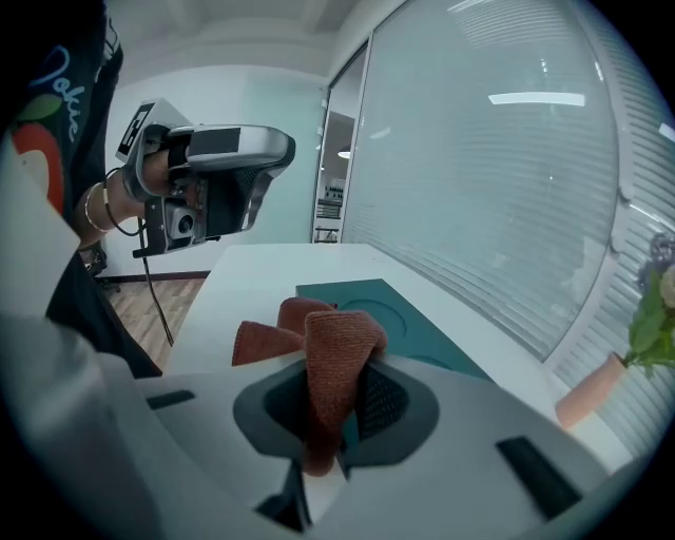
### camera to the point at (444, 353) distance pls
Answer in a sentence.
I'd say 13.5 cm.

### I want the one farther from the camera, the point at (192, 231) or the point at (450, 245). Answer in a sentence.
The point at (450, 245) is farther.

### Give me the range from the camera to the point at (325, 234). Tell me briefly.
Looks like 266.7 cm.

### Are the camera and the point at (230, 222) more than 8 cm apart? Write 1 for yes and 0 for no.
1

### What's the z-distance of the point at (473, 179) from the camera? Tell me briefly.
32.9 cm.

### depth of the point at (321, 131)
Tell me briefly.
157.7 cm from the camera.

### How far is the point at (230, 222) away from the point at (192, 231)? Tell me briefly.
About 4.7 cm, straight-line.

